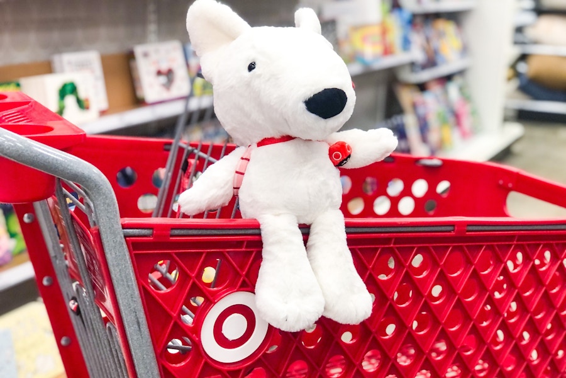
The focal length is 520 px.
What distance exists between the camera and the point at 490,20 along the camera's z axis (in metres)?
3.39

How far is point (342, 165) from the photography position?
0.85m

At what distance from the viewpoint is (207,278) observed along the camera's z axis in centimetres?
126

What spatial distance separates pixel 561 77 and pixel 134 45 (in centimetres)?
438

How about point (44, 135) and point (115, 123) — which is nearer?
point (44, 135)

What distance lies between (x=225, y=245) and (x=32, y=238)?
0.43 meters

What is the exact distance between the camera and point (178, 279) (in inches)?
26.7

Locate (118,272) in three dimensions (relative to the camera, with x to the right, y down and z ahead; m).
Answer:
(-0.19, 0.10, 0.61)

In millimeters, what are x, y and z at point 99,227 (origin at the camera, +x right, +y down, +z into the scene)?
(-209, 43, 591)

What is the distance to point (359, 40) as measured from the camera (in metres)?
2.44

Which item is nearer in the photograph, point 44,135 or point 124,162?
point 44,135

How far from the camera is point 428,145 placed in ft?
9.91

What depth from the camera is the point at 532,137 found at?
4539 mm

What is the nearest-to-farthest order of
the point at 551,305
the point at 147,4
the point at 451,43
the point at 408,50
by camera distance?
1. the point at 551,305
2. the point at 147,4
3. the point at 408,50
4. the point at 451,43

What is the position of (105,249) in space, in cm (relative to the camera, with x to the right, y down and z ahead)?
(-21, 7, 60)

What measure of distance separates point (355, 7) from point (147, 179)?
1394 millimetres

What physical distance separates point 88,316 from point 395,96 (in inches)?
101

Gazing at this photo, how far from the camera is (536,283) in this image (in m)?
0.99

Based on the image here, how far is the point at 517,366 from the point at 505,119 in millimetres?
4583

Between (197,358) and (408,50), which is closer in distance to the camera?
(197,358)

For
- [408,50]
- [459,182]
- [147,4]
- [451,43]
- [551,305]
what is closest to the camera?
[551,305]

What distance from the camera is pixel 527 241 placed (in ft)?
3.08

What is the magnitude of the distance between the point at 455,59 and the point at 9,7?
270 cm
